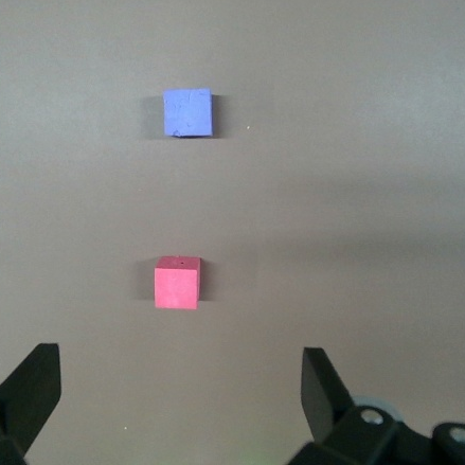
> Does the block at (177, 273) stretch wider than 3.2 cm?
yes
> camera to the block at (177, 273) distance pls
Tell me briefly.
It's about 57.7 cm away.
